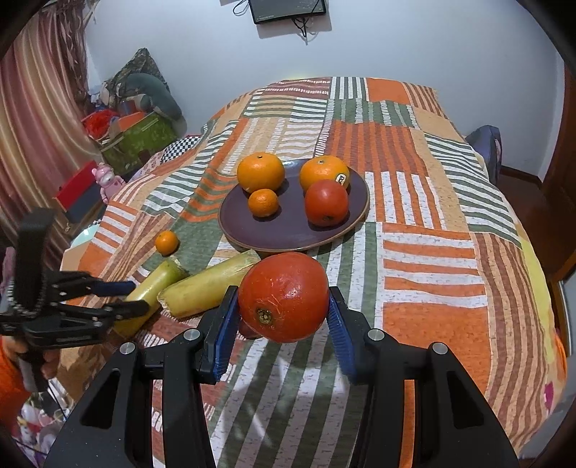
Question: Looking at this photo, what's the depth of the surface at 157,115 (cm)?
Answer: 124.4 cm.

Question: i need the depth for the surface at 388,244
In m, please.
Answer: 0.210 m.

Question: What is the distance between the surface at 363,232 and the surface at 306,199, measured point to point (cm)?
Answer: 7.0 cm.

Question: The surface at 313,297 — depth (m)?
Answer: 0.097 m.

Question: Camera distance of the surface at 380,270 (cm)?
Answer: 19.1 cm.

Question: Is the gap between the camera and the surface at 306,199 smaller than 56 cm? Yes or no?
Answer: Yes.

